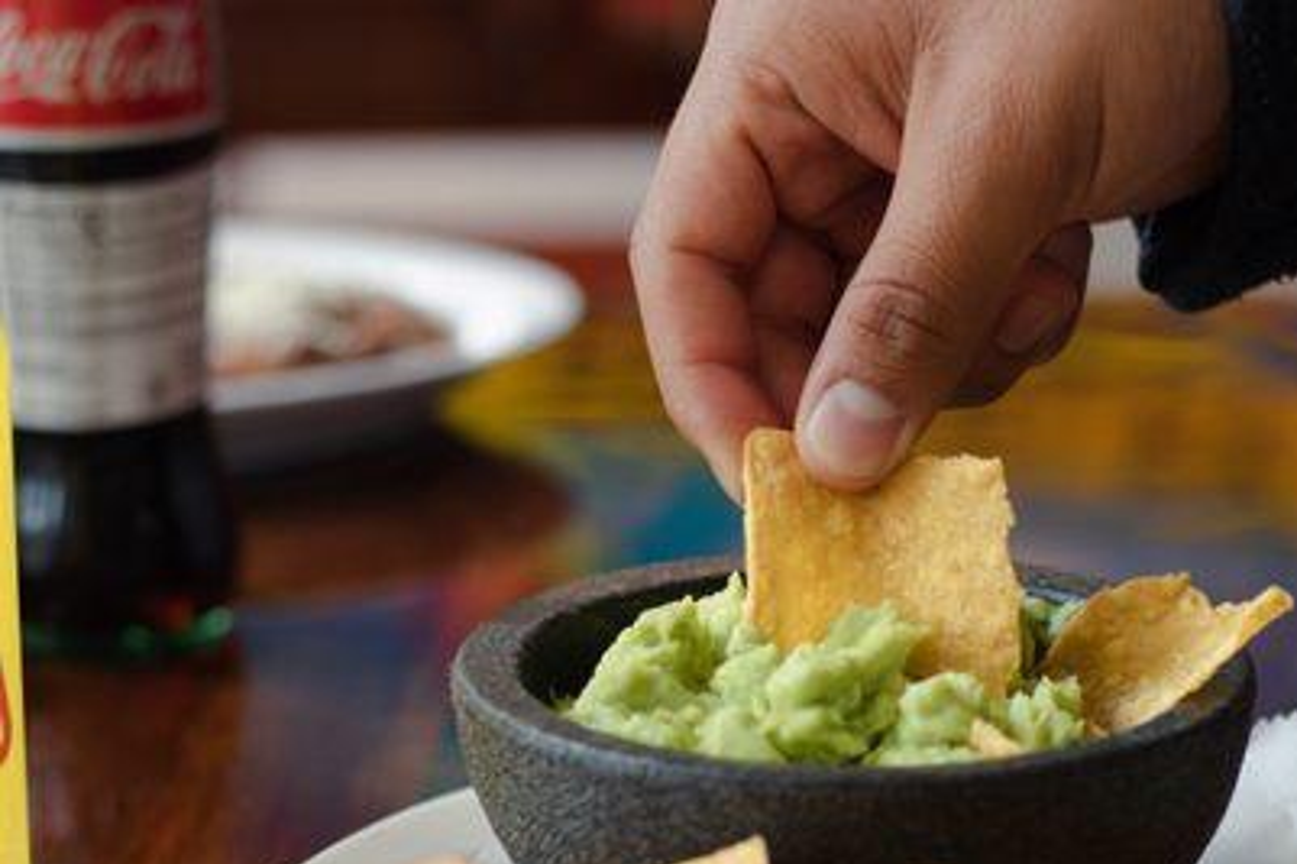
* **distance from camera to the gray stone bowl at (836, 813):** 69 centimeters
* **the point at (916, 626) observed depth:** 76 centimeters
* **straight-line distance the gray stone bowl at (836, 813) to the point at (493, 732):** 7 centimeters
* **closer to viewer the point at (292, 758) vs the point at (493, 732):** the point at (493, 732)
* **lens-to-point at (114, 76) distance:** 89 centimeters
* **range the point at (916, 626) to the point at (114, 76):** 25 centimeters
